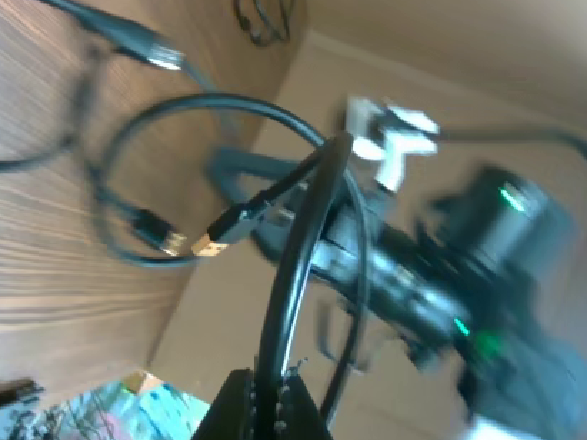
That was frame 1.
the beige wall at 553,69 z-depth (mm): 750
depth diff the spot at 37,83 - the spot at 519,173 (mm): -480
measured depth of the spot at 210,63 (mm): 638
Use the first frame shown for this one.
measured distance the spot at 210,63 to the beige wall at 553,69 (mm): 534
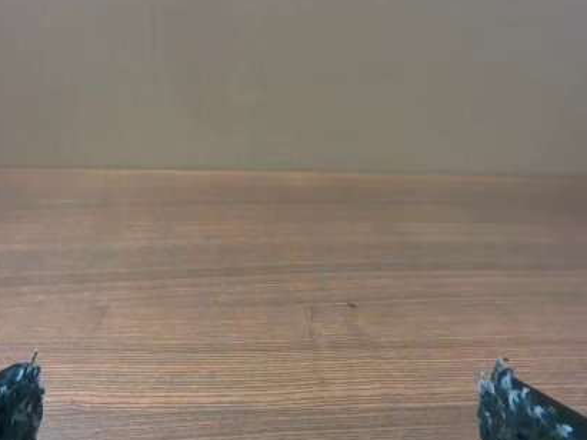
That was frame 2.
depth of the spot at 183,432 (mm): 275
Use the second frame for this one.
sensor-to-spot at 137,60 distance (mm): 549
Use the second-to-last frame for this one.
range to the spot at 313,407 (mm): 75
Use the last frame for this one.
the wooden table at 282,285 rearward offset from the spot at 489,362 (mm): 62
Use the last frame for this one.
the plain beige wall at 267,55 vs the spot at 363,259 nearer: spot at 363,259
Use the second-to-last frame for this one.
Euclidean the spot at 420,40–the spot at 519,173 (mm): 295
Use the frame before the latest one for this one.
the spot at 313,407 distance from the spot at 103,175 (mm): 496
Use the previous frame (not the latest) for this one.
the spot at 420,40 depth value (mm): 826
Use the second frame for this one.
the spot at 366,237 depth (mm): 492
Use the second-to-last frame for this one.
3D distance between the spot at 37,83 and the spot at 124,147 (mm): 160
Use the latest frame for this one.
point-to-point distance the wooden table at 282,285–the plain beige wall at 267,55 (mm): 300
